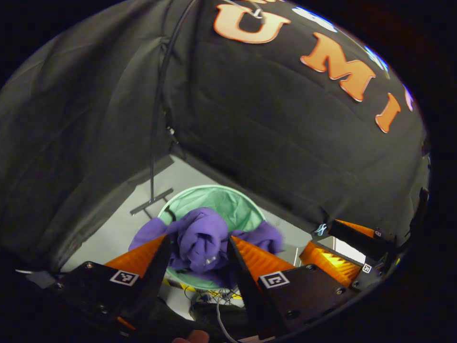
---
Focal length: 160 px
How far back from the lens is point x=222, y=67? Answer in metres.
around 0.548 m

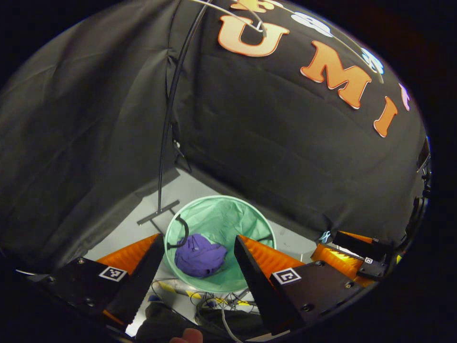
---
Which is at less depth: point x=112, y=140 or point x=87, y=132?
point x=87, y=132

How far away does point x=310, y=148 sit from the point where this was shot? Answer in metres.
around 0.703 m

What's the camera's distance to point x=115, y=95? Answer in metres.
around 0.416 m

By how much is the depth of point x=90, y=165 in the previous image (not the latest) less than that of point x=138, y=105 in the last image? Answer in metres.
0.107 m

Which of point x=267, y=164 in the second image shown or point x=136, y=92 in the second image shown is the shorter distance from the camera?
point x=136, y=92 in the second image shown

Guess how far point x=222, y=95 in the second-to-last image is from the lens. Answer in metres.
around 0.667 m

